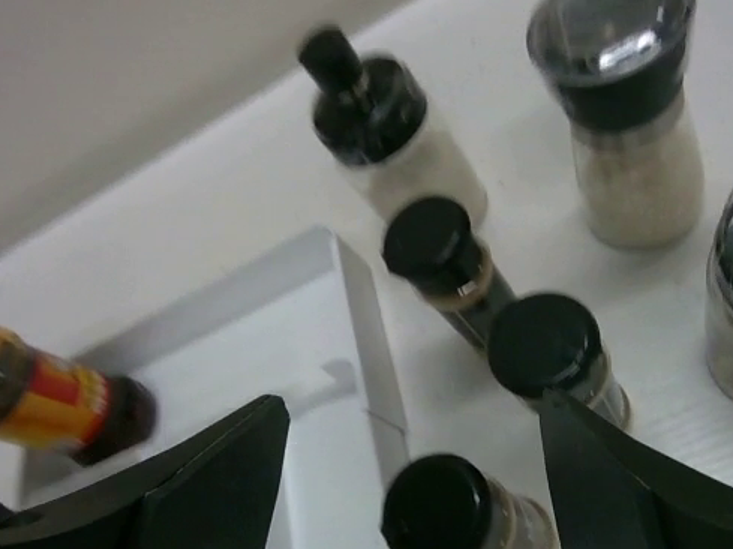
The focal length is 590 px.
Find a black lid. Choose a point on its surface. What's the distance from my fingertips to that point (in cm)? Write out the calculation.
Where the fingertips would meet: at (411, 405), depth: about 14.9 cm
Black lid: at (436, 510), depth: about 19.8 cm
Ahead = object depth - fingertip depth = 19.8 - 14.9 = 4.9 cm
Right of the fingertips: about 0.7 cm
Down from the fingertips: about 4.2 cm
Straight-line distance = sqrt(ahead^2 + right^2 + down^2) = sqrt(4.9^2 + 0.7^2 + 4.2^2) = 6.5 cm
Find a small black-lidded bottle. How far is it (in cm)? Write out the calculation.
Pixel: (433, 249)
Opposite edges: (425, 298), (477, 240)
Size in pixels = sqrt((477 - 425)^2 + (298 - 240)^2) = 78 px
Physical size: about 3.4 cm
Distance = focal length * physical size / size in pixels = 590 * 3.4 / 78 = 25.7 cm
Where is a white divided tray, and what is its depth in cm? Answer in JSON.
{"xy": [287, 327], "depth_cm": 40.1}
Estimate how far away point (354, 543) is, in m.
0.315
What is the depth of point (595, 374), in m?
0.207
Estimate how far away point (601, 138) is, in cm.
25.3
